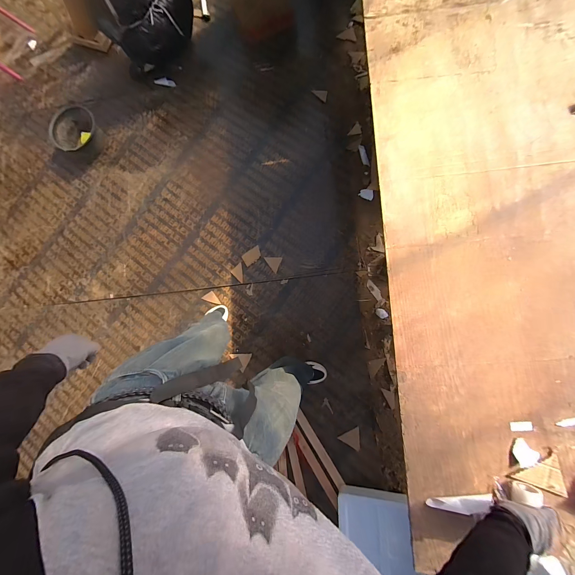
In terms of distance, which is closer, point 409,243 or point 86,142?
point 409,243

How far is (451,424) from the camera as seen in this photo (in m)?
0.653

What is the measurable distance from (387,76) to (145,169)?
1371mm

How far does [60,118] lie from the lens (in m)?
1.534

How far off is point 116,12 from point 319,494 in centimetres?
244.6

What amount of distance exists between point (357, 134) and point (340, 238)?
2.020 ft

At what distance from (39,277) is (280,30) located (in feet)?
6.419

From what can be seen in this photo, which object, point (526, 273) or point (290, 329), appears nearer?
point (526, 273)

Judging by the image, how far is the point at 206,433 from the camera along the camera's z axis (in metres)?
0.267

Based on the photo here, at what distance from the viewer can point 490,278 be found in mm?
658

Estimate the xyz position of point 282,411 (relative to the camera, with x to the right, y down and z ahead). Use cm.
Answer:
(-1.3, 32.5, 69.8)

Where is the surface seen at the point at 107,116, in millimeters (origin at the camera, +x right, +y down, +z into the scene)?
(-1074, -1017, 1590)

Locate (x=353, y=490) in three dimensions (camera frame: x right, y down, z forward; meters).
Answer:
(0.311, 0.958, 1.257)

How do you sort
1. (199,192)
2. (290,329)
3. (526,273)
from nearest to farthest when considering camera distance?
(526,273) < (290,329) < (199,192)

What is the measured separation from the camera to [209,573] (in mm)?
154

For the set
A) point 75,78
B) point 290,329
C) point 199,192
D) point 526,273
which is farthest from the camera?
point 75,78

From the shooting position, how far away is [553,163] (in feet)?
2.235

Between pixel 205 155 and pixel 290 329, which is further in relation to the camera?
pixel 205 155

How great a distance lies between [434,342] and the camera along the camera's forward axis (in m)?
0.663

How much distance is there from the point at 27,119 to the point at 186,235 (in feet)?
4.662

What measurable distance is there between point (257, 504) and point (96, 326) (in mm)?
1638

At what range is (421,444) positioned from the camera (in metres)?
0.653

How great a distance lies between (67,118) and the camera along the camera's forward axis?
5.102 feet
